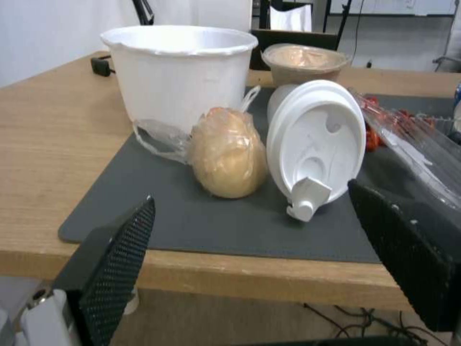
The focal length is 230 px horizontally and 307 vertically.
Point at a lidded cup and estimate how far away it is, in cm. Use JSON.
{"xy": [314, 144], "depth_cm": 20.1}
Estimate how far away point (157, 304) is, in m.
1.052
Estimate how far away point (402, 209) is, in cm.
8.7
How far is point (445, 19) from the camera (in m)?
2.443
